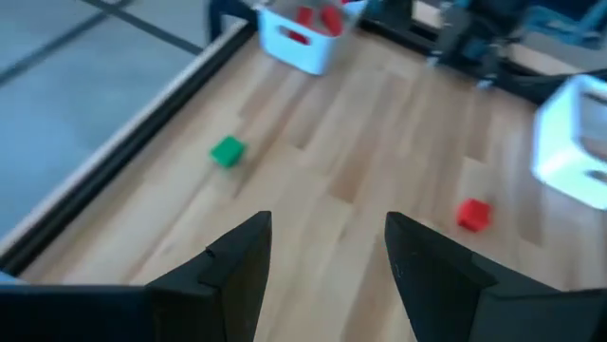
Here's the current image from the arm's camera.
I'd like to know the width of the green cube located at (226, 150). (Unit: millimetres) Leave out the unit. 42
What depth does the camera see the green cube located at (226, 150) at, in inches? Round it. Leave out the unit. 16
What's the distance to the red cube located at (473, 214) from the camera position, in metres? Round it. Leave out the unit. 0.40
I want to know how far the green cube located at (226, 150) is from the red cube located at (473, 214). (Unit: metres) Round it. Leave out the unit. 0.33
